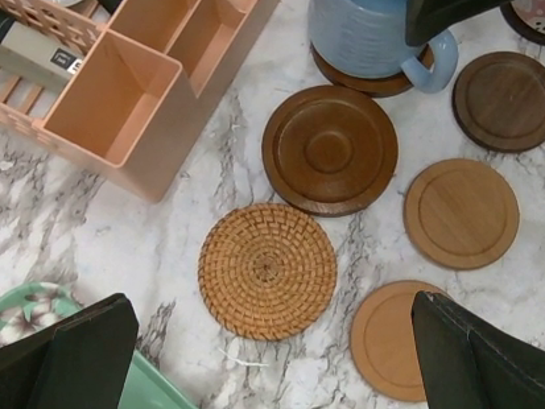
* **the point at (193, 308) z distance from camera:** 399 millimeters
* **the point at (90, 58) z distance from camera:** 364 millimeters
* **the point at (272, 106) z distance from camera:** 441 millimeters
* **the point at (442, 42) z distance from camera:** 349 millimeters
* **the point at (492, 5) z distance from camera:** 289 millimeters
